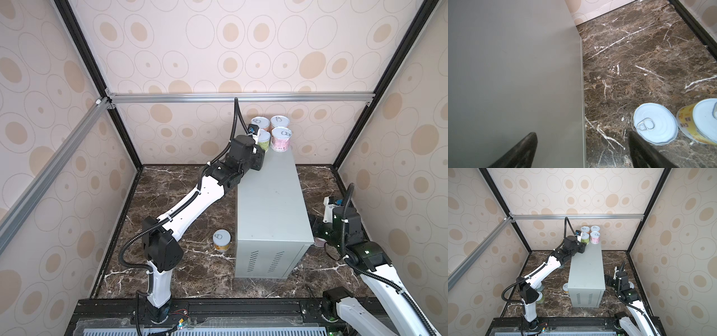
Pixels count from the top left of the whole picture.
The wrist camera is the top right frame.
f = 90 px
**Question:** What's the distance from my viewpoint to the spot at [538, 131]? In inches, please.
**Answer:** 5.2

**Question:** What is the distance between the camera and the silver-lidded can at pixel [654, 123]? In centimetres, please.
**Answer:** 19.2

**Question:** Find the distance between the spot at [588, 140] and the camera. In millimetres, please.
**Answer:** 278

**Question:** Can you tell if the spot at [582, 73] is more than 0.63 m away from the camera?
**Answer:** No.

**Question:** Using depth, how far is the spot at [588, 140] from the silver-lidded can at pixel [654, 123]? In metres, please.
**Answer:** 0.176

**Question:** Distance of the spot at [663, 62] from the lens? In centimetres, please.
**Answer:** 28.6

